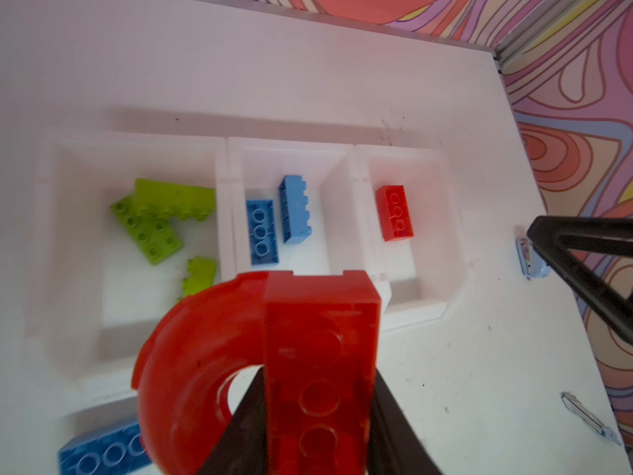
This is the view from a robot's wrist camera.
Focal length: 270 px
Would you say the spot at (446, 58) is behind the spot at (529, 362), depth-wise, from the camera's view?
yes

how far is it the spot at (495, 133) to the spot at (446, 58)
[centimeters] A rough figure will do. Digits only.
15

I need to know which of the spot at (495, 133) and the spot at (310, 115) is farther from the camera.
spot at (495, 133)

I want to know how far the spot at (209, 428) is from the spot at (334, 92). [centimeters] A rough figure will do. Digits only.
38

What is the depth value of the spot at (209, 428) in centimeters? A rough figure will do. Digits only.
9

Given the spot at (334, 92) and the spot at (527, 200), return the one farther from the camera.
spot at (527, 200)

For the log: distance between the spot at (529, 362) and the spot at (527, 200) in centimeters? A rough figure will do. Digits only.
25

